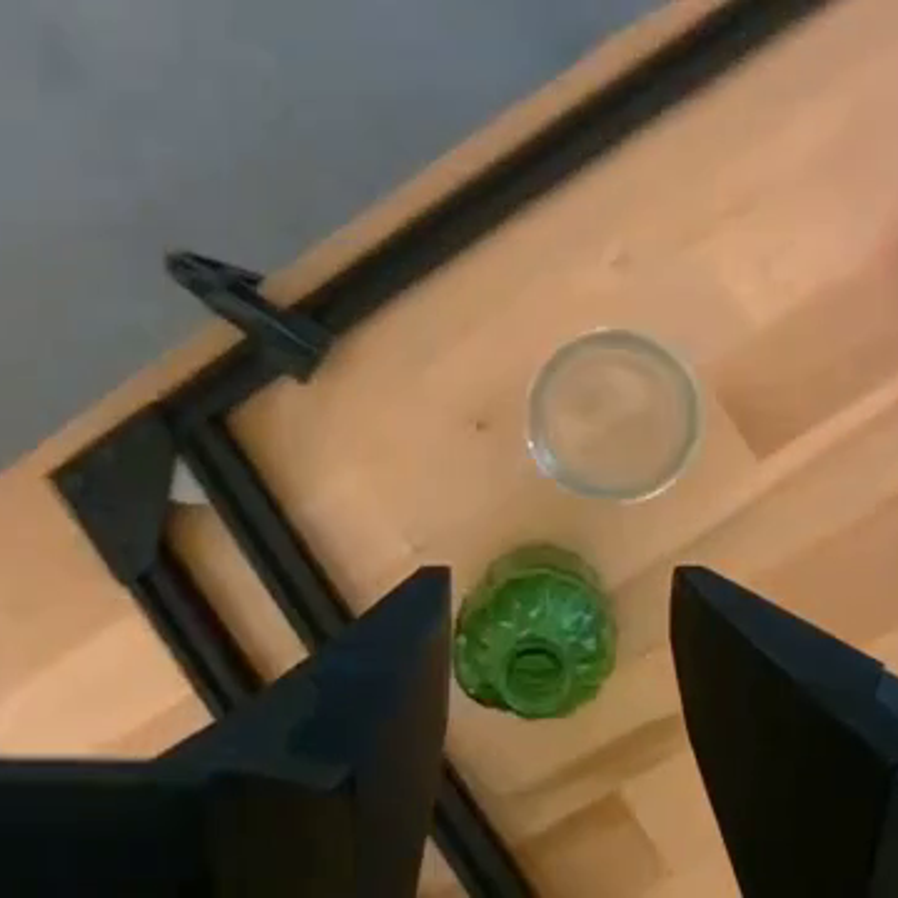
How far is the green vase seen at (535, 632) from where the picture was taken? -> 300 millimeters
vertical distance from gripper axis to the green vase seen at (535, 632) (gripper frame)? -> down 108 millimeters
